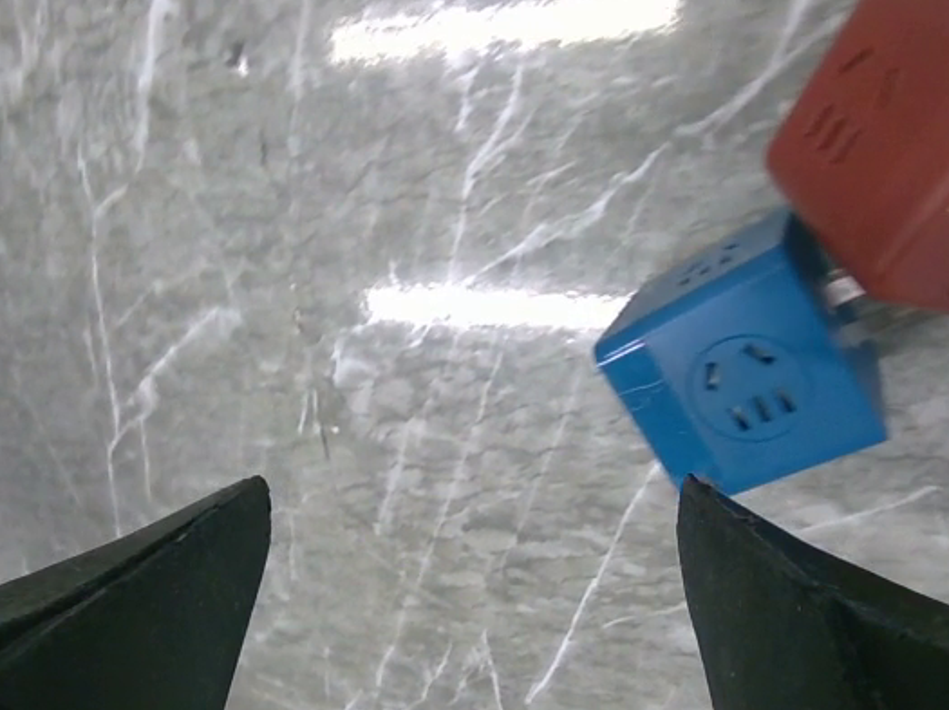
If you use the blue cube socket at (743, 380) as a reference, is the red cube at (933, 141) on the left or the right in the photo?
Right.
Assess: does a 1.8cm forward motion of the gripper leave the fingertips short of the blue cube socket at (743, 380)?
Yep.
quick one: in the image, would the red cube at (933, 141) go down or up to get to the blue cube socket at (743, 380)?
Down.
